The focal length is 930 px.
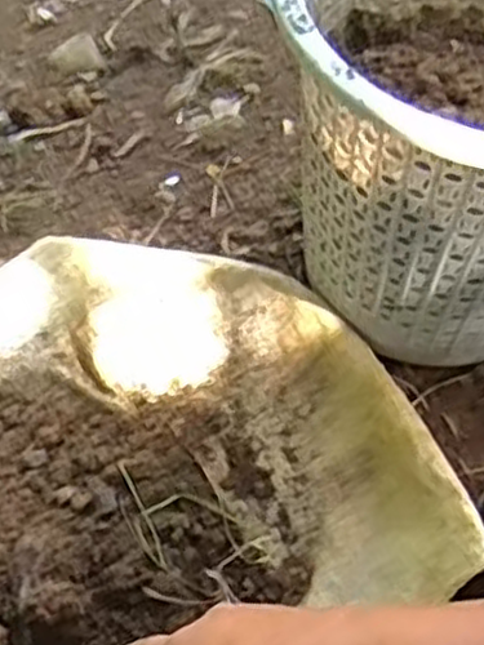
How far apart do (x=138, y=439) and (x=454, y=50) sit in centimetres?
36.7

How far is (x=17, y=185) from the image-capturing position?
86.5 cm

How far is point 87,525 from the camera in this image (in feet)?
2.109

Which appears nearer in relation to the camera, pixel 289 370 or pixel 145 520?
pixel 145 520

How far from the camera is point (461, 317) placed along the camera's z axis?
2.229ft

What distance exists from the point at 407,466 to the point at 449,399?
0.299ft

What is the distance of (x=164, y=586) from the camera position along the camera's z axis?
2.015 ft

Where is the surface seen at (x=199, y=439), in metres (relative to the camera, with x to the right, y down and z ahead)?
(-0.032, 0.091, 0.717)

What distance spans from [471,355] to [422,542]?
16.2 cm

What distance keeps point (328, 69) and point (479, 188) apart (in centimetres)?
11.4

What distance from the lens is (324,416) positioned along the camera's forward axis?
28.95 inches

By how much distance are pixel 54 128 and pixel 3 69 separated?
10.7cm

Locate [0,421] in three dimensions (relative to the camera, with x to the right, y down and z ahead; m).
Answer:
(-0.183, 0.076, 0.719)

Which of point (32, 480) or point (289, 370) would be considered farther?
point (289, 370)

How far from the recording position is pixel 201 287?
2.489 feet

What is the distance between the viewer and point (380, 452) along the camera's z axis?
711mm

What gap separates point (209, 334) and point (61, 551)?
0.713ft

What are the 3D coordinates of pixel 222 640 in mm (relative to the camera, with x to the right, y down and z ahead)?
(-8, 130, 375)

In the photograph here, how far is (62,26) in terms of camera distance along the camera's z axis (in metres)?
1.000

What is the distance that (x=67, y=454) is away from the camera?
69.2cm
